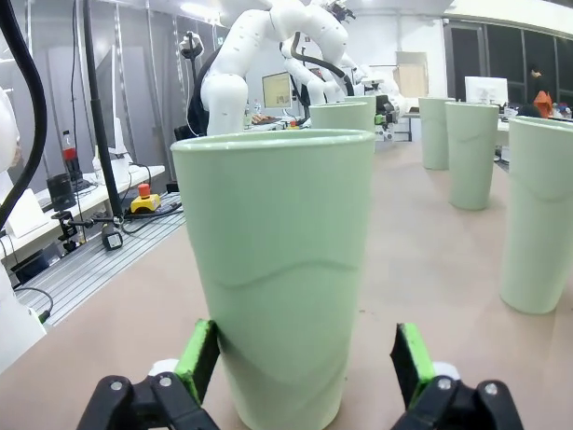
shallower of the point at x=267, y=304 and the point at x=467, y=85 = The point at x=267, y=304.
the point at x=196, y=37 distance to camera = 2246 mm.
the point at x=221, y=311 range from camera = 112 mm.
lens-to-point at x=478, y=44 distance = 4570 mm.
the point at x=467, y=85 distance from the point at x=196, y=37 = 3731 mm.
depth of the point at x=523, y=416 = 147 mm.
